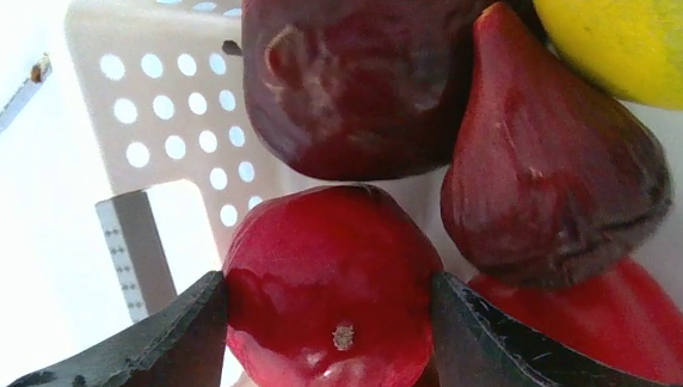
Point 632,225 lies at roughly 4.4 inches from the camera.
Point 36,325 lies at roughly 15.0 inches from the camera.
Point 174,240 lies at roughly 7.3 inches from the camera.
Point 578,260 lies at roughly 4.5 inches from the camera.
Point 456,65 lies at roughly 5.0 inches from the camera.
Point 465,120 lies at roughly 4.8 inches from the camera.
